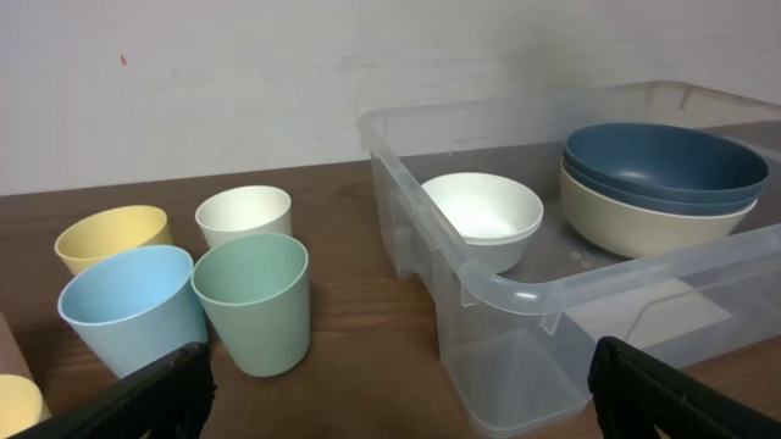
- To pass between the pale green cup at (250,279) and the yellow cup at (126,227) without going around either, which side of the yellow cup at (126,227) should the fingers skim past, right or left?
= right
- Were this image turned on its side clockwise, would the pale green cup at (250,279) be shown below or above the yellow cup at (126,227)?
= below
